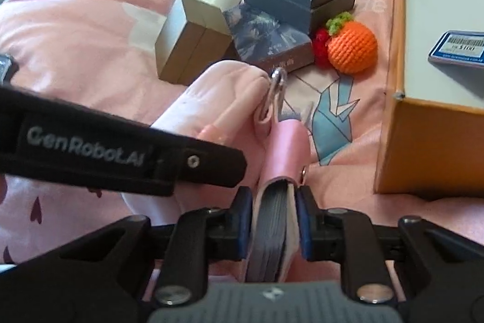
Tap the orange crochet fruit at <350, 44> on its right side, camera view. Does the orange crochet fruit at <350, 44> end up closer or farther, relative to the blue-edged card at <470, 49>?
farther

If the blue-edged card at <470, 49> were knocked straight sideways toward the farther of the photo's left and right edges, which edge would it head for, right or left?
left

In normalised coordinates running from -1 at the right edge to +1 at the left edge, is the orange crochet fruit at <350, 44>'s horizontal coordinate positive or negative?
negative

